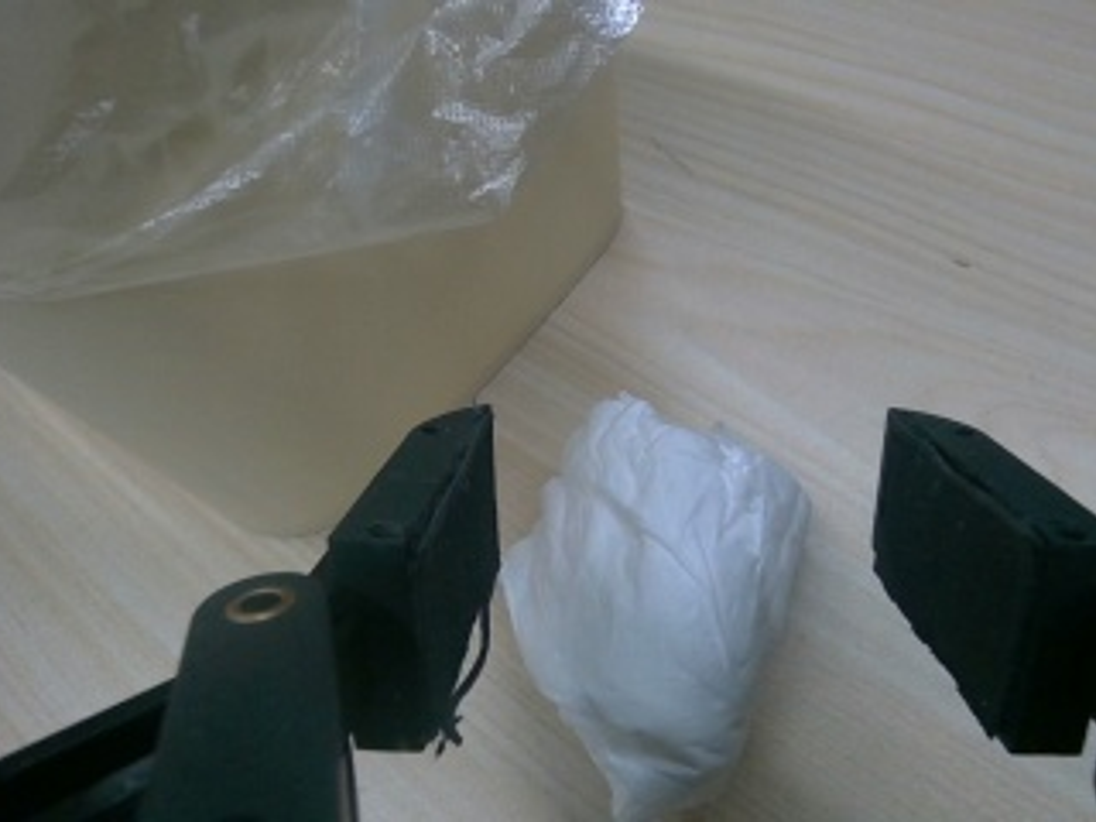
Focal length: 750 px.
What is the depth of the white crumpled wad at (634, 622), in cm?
12.6
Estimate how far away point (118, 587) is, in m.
0.167
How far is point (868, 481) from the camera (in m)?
0.166
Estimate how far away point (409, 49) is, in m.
0.108
